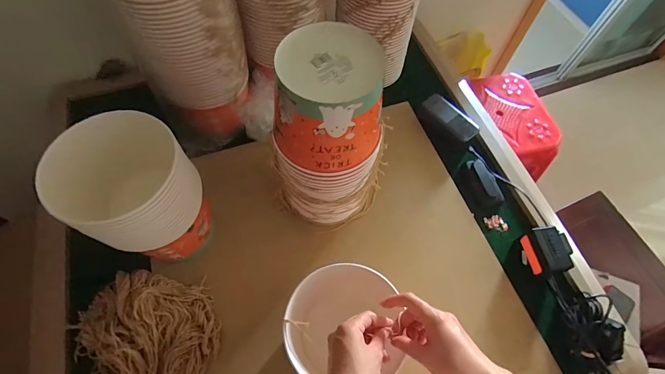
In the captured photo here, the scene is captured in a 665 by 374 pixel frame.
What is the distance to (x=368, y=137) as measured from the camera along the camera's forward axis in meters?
0.462

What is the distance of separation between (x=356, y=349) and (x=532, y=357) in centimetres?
36.3

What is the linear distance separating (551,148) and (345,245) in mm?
678

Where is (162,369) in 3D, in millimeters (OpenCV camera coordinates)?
(-254, 273, 517)

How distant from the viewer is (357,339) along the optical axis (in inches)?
15.34

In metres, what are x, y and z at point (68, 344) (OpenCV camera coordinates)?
(-0.424, 0.254, 0.557)

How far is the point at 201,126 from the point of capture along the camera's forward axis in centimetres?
68.5

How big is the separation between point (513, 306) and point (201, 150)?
0.668m

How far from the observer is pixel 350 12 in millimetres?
691

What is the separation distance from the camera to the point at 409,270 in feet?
2.111

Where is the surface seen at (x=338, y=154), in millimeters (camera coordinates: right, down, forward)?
(8, -43, 459)

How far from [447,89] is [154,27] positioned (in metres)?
0.624

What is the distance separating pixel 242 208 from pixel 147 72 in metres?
0.274

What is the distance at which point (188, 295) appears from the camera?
1.866 ft

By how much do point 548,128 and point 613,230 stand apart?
0.350 metres

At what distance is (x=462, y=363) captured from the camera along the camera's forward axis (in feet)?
1.190

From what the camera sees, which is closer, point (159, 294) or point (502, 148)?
point (159, 294)

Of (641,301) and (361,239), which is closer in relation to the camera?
(361,239)

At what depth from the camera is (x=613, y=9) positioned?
1718mm

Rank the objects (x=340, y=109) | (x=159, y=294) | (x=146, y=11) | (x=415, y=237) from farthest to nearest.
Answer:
(x=415, y=237), (x=159, y=294), (x=146, y=11), (x=340, y=109)

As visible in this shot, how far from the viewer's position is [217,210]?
2.061 feet

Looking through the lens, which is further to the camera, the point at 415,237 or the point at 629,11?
the point at 629,11

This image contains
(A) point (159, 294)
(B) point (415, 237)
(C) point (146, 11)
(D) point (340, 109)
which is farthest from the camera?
(B) point (415, 237)
